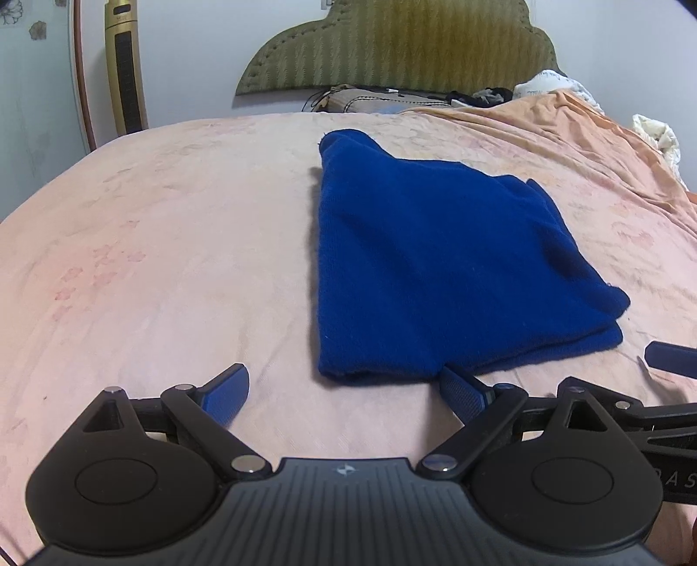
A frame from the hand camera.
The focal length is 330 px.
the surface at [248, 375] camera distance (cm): 14.2
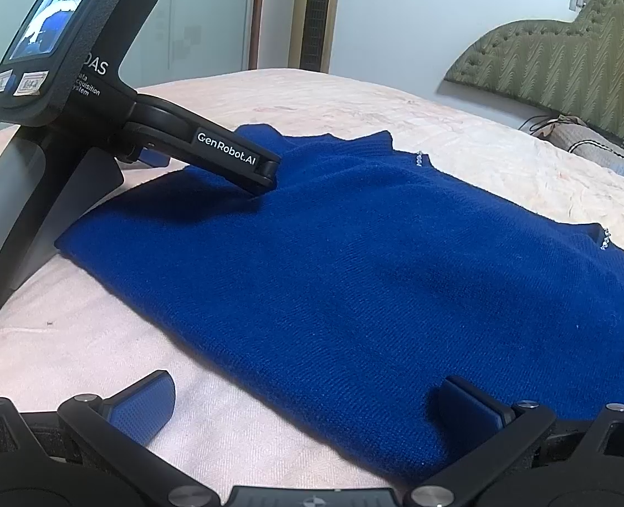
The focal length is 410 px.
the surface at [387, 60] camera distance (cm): 135.3
